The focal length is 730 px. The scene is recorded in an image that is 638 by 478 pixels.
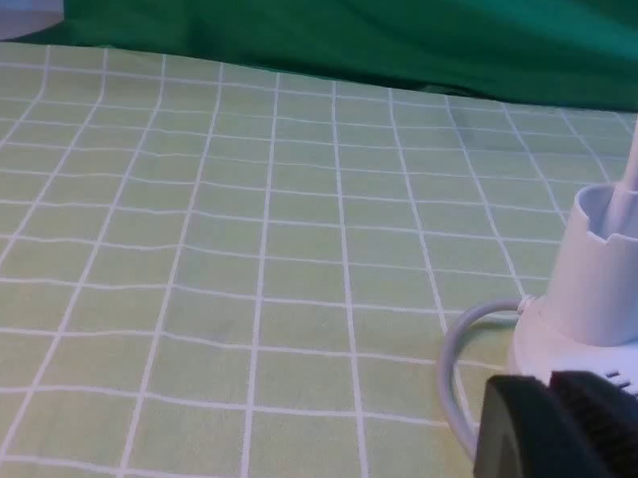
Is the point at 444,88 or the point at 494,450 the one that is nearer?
the point at 494,450

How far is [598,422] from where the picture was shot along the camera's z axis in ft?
0.336

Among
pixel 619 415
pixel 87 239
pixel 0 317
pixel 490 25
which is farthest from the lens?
pixel 490 25

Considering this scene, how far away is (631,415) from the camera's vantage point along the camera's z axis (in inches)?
4.20

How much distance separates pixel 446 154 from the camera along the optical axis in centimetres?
55.5

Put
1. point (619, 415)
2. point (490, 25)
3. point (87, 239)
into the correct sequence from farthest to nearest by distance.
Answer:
point (490, 25)
point (87, 239)
point (619, 415)

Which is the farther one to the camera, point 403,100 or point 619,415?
point 403,100

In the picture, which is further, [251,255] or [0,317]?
[251,255]

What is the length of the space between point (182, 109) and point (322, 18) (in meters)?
0.149

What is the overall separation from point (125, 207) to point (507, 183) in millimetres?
266

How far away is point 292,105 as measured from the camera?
605 mm

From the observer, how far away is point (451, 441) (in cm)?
31.6

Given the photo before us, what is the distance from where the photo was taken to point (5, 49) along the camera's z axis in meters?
0.614

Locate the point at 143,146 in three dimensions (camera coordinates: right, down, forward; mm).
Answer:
(-128, -68, 523)

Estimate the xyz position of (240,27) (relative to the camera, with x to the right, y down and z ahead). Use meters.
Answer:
(-0.068, -0.184, 0.630)

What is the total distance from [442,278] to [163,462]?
196mm

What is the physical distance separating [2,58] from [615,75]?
1.720 ft

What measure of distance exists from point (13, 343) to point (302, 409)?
14.2cm

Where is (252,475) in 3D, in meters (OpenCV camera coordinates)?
(-0.027, 0.095, 0.291)

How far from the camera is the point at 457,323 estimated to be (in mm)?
378

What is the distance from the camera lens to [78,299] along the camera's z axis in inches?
14.63

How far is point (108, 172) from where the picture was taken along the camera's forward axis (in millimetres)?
487

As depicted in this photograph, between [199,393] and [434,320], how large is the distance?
0.132 m
